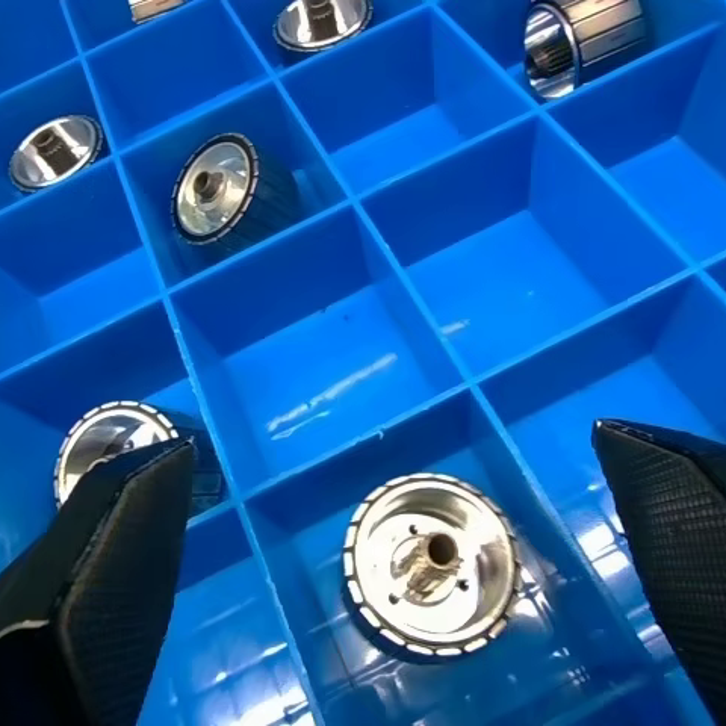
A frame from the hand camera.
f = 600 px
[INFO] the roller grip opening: 0.035 m.
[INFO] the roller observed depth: 0.119 m.
